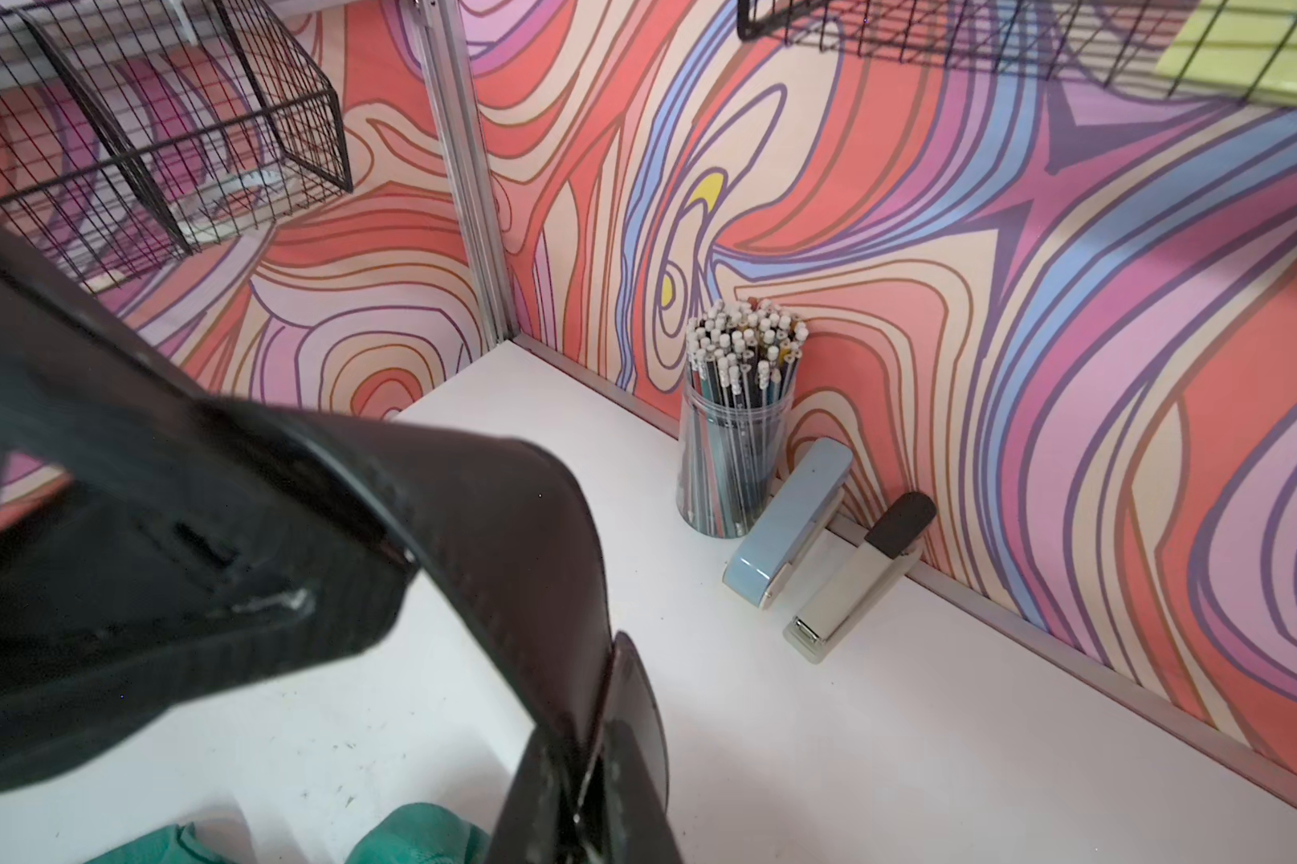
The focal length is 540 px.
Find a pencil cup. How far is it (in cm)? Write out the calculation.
Pixel: (730, 438)
Endpoints: (681, 459), (775, 464)
Apparent size = √((775 - 681)² + (464 - 459)²) = 94 px
Real size ≈ 7.8 cm
Depth = focal length · real size / apparent size = 540 · 7.8 / 94 = 44.8 cm
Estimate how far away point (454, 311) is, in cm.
69.9
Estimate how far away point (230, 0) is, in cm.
40.7
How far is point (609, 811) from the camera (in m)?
0.07
